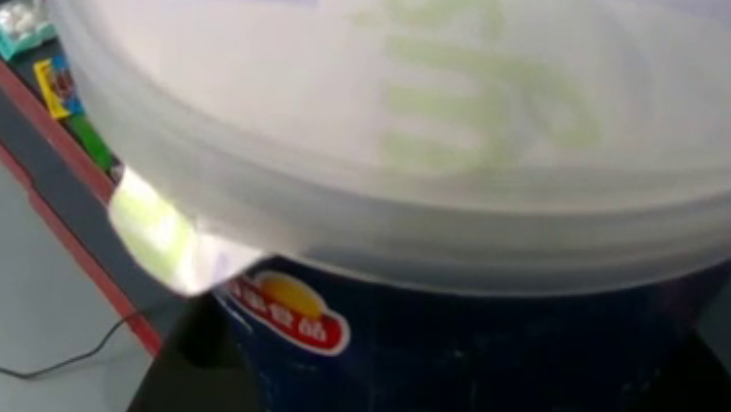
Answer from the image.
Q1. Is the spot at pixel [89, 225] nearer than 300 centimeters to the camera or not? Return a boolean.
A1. true

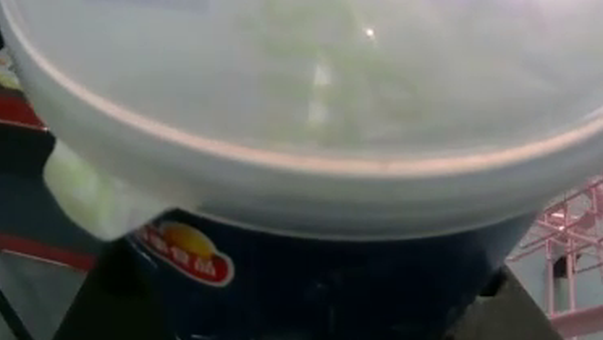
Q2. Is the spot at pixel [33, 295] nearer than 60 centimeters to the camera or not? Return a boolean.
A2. false

